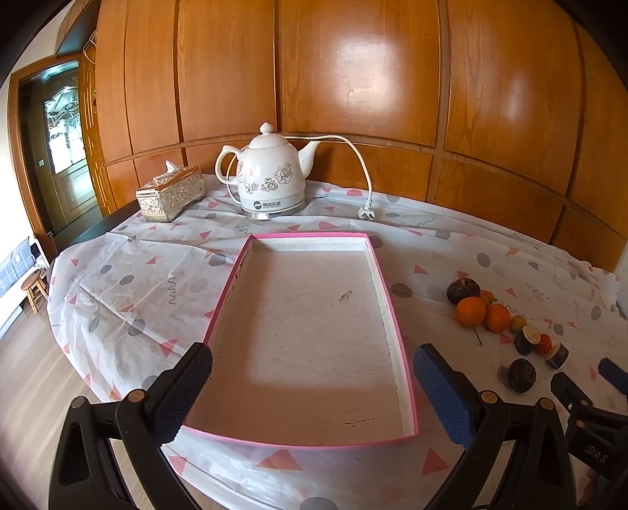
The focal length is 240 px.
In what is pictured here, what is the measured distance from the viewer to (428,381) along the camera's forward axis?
0.09 metres

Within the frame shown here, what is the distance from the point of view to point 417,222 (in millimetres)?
466

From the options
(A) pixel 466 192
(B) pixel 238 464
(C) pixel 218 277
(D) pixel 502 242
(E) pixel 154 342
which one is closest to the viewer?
(B) pixel 238 464

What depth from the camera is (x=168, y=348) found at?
234 mm

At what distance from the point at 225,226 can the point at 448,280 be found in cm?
41.8

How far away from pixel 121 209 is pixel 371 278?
850mm

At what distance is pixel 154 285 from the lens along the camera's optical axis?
0.32m

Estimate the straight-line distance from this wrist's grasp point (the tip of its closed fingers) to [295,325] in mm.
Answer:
136

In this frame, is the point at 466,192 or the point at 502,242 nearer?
the point at 502,242

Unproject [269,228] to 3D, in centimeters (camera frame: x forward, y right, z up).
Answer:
(43.8, -7.8, 8.2)

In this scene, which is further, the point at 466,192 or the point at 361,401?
the point at 466,192

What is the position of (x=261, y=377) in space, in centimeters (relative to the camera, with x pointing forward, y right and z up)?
(21.2, -4.8, -9.9)

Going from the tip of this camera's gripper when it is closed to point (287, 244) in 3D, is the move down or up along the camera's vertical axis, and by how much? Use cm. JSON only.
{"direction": "up", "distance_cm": 8.0}

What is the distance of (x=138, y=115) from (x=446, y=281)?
1130 millimetres

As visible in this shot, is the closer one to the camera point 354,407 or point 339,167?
point 354,407

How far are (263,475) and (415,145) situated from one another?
601mm

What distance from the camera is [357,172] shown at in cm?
52.5

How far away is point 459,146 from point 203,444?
642 mm

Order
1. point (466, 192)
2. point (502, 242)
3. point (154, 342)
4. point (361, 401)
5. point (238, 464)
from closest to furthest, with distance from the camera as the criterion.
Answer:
point (238, 464)
point (361, 401)
point (154, 342)
point (502, 242)
point (466, 192)

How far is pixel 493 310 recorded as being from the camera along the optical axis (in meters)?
0.24

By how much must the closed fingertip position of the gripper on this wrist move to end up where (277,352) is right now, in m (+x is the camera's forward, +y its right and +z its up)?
(0.104, -0.035, -0.046)

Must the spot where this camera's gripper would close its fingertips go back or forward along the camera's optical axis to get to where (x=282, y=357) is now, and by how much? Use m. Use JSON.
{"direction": "forward", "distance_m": 0.099}

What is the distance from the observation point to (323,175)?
0.56 m

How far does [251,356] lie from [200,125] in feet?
2.30

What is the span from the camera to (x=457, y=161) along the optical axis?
1.382 ft

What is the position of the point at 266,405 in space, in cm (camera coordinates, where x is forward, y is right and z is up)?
(18.9, -4.0, -11.7)

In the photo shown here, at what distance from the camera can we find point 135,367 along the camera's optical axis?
20.8cm
